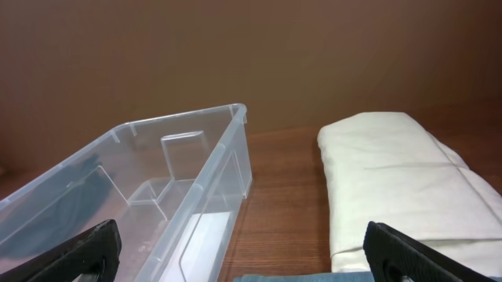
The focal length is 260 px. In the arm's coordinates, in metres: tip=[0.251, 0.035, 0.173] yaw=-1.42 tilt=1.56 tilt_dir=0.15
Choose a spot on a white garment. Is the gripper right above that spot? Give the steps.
White garment: pixel (403, 183)
Going straight down, the gripper lands: below the image
Error right in the image ≈ 0.158 m
Error up in the image ≈ 0.185 m
Image right, in the arm's axes = (cos(yaw), sin(yaw)) = (cos(-1.42), sin(-1.42)) = (0.150, -0.989)
Image up, in the arm's axes = (-sin(yaw), cos(yaw)) = (0.989, 0.150)
Move = error right · image right + error up · image up = 0.158 · (0.150, -0.989) + 0.185 · (0.989, 0.150) = (0.207, -0.129) m
Target = tip + move = (0.251, 0.035) + (0.207, -0.129) = (0.458, -0.094) m
Length of the move = √(0.207² + (-0.129)²) = 0.244 m
Lined up (within 0.02 m)? 0.244 ≥ 0.02, so no
